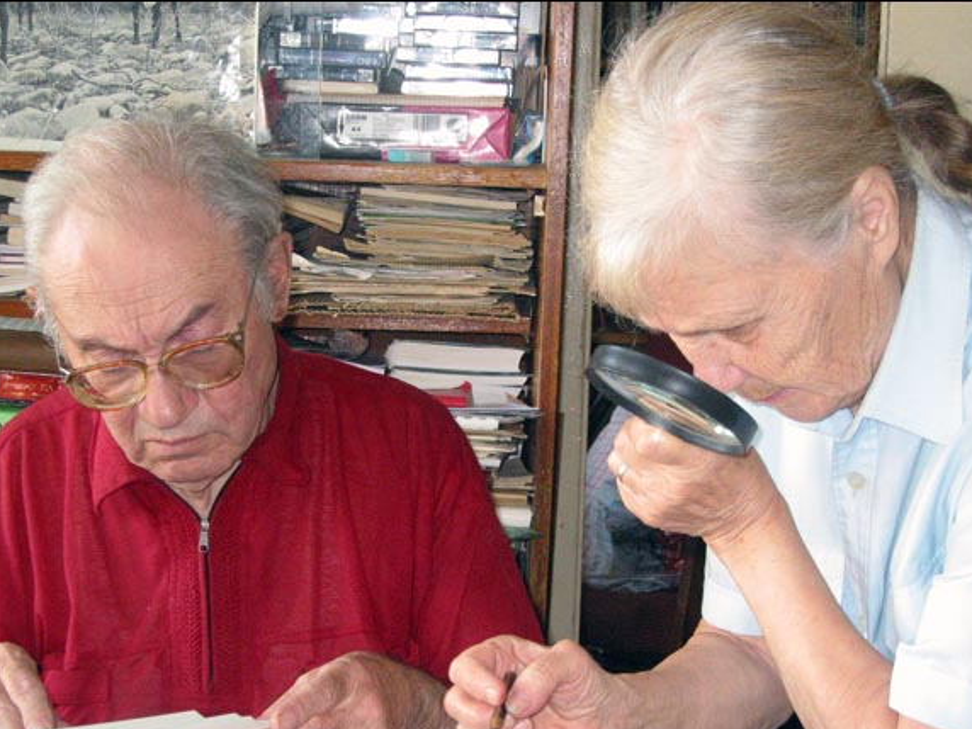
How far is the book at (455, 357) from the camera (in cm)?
266.4
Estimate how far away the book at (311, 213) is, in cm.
264.6
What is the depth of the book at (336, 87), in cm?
256.6
